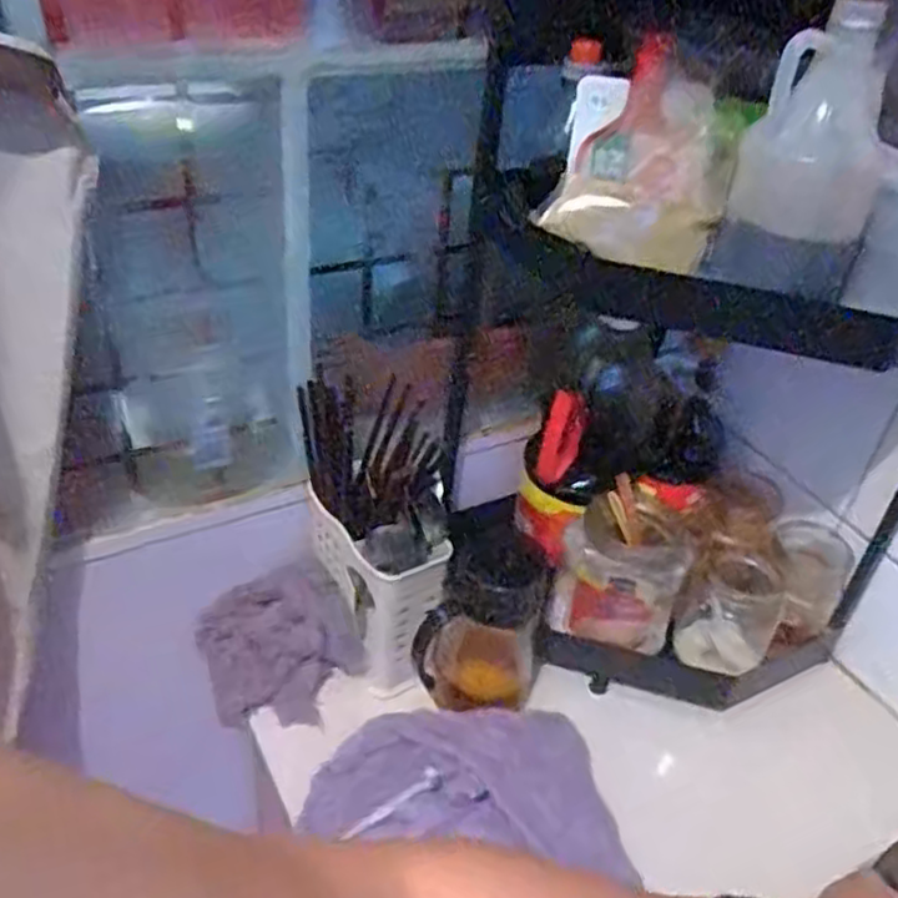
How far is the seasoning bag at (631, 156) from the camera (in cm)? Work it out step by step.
Opposite edges: (667, 35), (563, 239)
True span ≈ 15.4 cm
Span in pixels = √((667 − 563)² + (239 − 35)²) = 229 px
Focal length ≈ 860 px
Distance = focal length × true span / span in pixels = 860 × 15.4 / 229 = 57.8 cm
